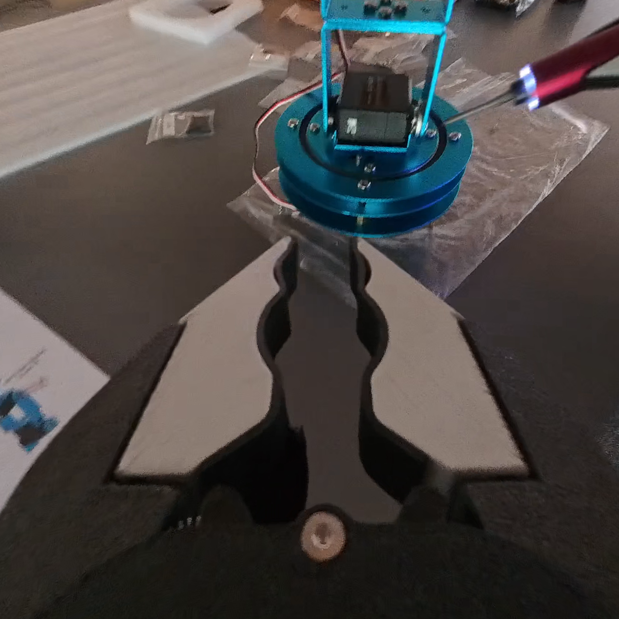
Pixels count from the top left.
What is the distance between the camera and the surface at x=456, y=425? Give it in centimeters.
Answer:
Looks like 7.1 centimeters.
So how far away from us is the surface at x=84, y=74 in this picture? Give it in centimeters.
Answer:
Its depth is about 41.6 centimeters.
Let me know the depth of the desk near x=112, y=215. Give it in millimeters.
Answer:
Looks like 313 millimeters.
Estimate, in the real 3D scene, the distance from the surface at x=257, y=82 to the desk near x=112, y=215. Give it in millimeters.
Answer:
roughly 213 millimeters
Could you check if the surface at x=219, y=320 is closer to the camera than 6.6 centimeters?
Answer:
nope
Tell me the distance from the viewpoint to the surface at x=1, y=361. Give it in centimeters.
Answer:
It's about 25.3 centimeters away.
